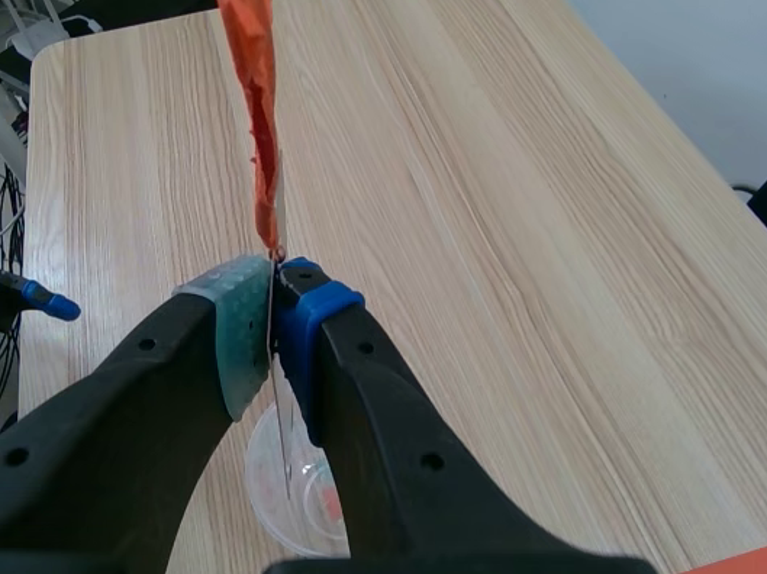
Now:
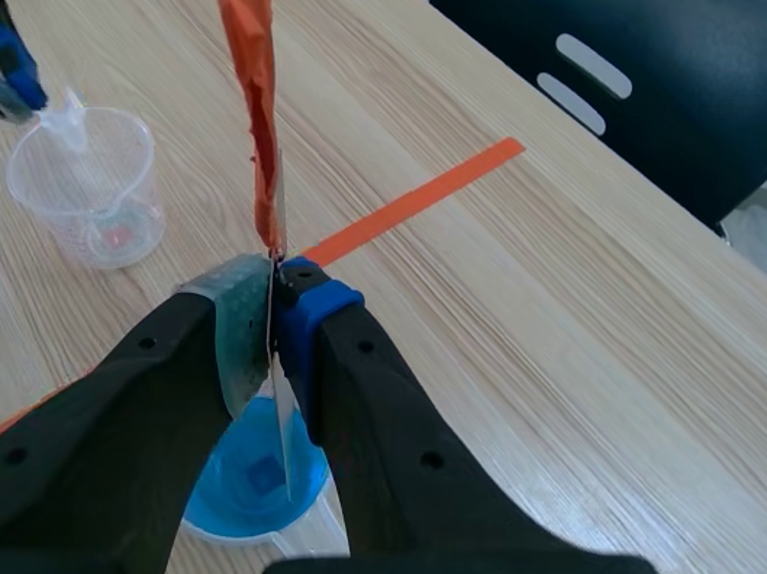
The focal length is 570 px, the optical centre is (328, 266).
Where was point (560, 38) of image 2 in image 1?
out of view
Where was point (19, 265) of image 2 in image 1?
[224, 505]
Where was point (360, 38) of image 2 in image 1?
[679, 280]
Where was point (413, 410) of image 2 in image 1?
on the gripper
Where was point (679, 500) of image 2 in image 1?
out of view
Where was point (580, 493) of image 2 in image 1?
out of view
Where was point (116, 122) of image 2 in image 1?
hidden
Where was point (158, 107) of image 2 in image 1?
[413, 323]
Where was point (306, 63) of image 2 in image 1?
[603, 302]
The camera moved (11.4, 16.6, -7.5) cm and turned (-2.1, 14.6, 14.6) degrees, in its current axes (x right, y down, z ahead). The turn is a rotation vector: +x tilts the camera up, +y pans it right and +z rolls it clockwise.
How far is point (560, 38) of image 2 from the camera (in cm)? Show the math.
Match in image 1: out of view, so can't triangulate
Depth by eye ≈ 65.1 cm
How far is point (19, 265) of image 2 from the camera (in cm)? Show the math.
Match in image 1: (224, 505)
Lens distortion: small
Without the rotation = (224, 505) rotated by (2.1, -14.6, -14.6) degrees = (135, 535)
Shift in y = 535 − 265 = 270 px
Pixels from centre = 535 − 266 = 269 px
Depth = (focal length × move down − pixels from centre × move ahead) ÷ shift = (570 × 16.6 − 269 × (-7.5)) ÷ 270 = (9462 − (-2017.5)) ÷ 270 = 11479.5 ÷ 270 = 42.5 cm
